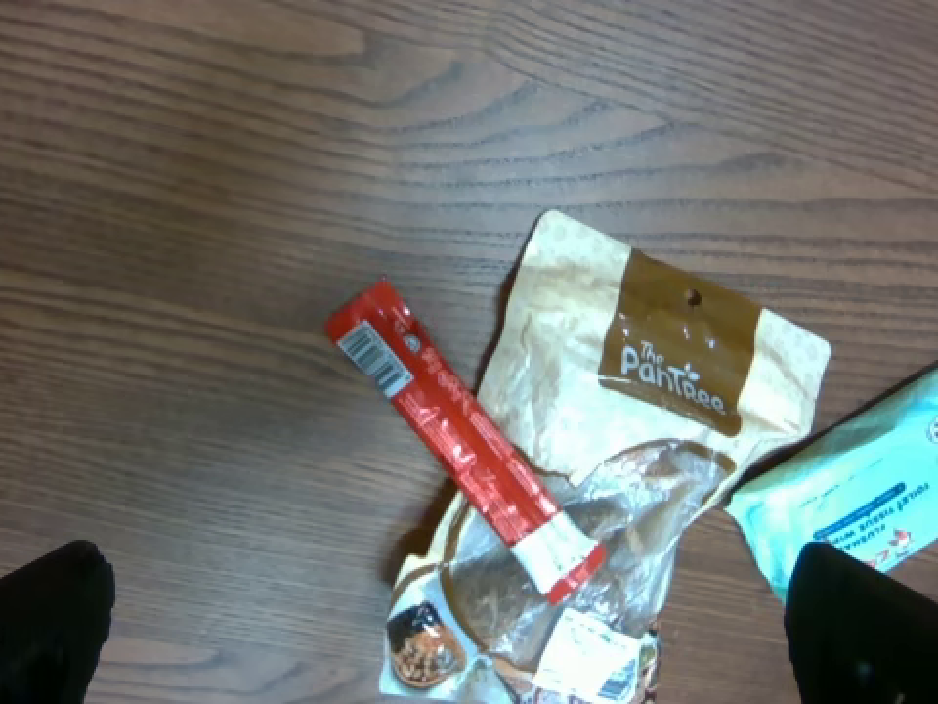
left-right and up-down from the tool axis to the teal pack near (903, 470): 9 in right; 4 in down
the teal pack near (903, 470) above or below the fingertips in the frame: above
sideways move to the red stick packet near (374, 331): 1 in left
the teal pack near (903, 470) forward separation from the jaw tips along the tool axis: 7 in
